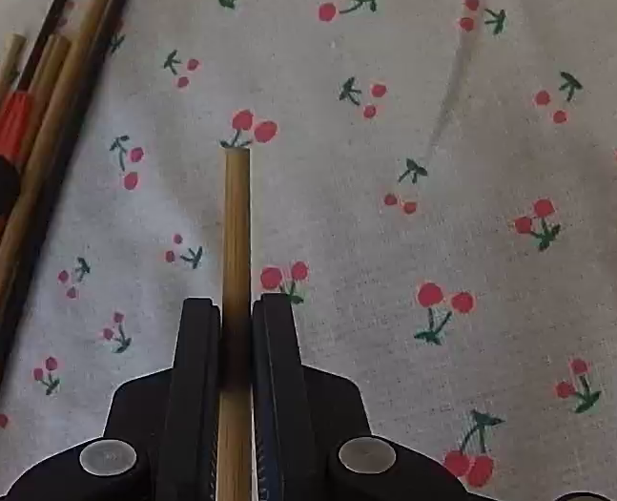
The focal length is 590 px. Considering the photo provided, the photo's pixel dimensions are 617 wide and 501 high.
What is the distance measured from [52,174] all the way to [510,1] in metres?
0.156

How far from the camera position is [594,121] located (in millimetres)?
164

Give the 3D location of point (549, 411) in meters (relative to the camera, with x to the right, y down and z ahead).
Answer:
(0.057, 0.039, 0.158)

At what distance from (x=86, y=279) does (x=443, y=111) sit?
4.71 inches

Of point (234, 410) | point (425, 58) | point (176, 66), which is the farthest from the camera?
point (176, 66)

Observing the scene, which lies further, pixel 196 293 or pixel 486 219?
pixel 196 293

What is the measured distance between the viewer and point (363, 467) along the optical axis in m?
0.085

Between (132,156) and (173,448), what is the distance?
0.143 metres

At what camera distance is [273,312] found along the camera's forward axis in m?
0.120

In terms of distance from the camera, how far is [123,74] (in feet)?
0.727

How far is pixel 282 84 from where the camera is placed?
20.0 centimetres

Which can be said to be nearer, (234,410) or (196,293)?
(234,410)

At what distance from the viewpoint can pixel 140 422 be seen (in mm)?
97

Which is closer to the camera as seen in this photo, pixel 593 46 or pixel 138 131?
pixel 593 46

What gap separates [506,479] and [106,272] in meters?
0.131

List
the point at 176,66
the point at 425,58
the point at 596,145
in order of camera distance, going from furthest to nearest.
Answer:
the point at 176,66
the point at 425,58
the point at 596,145

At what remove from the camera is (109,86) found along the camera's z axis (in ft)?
0.732

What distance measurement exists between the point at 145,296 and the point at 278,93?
7.2cm

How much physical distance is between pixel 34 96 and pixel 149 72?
1.80 inches

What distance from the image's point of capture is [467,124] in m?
0.177

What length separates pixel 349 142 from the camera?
0.189 metres

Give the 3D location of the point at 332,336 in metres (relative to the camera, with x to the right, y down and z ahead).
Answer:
(0.006, 0.022, 0.183)

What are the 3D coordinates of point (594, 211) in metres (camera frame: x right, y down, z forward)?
(0.069, -0.007, 0.161)
